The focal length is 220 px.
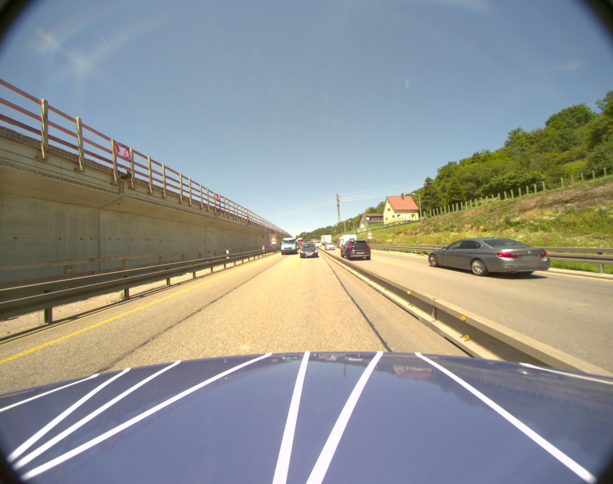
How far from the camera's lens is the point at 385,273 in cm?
1038

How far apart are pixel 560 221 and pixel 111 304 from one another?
87.6 ft

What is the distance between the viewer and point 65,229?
8.31 meters

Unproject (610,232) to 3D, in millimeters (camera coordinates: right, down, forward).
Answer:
(18174, -697, 12942)

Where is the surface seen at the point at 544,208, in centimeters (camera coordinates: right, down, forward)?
(2066, -310, 1880)

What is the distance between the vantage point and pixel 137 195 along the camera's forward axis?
10637 millimetres

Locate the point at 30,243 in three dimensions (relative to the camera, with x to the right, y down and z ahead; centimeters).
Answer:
(-932, -3, 724)

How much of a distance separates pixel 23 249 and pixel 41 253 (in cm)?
53

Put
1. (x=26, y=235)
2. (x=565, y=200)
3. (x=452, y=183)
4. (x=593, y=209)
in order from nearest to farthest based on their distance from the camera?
1. (x=26, y=235)
2. (x=593, y=209)
3. (x=565, y=200)
4. (x=452, y=183)

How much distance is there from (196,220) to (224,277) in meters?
7.82

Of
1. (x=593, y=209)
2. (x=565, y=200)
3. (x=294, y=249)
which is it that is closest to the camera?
(x=593, y=209)

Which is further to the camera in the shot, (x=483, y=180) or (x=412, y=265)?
(x=483, y=180)

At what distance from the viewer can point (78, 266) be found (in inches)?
286

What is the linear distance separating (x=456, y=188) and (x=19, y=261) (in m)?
66.8

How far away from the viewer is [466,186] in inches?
2161

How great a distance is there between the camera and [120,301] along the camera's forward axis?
661 cm

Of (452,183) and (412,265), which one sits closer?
(412,265)

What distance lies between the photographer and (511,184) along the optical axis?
30.5 m

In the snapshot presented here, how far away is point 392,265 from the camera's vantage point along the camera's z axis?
13.3 m

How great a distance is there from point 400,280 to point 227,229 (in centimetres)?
2031

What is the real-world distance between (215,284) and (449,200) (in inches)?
2430

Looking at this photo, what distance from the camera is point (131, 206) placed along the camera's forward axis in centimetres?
1060
